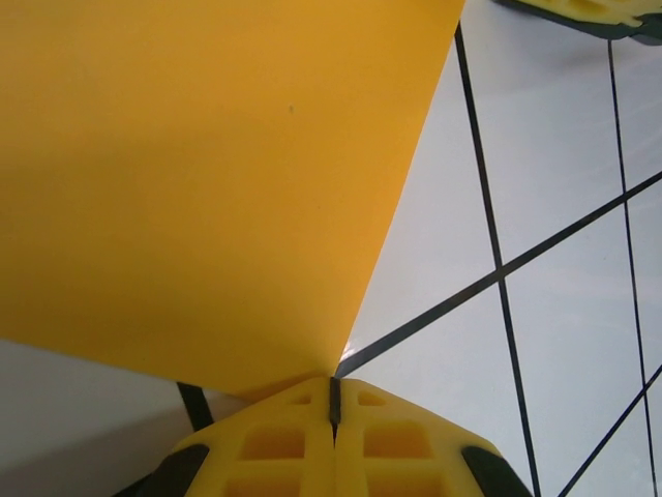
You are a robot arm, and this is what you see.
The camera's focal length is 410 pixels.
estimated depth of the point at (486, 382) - 13.1 centimeters.
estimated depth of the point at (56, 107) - 6.4 centimeters.
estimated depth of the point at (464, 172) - 12.2 centimeters.
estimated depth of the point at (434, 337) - 11.7 centimeters.
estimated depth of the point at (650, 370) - 20.8 centimeters.
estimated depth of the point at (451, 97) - 11.8 centimeters.
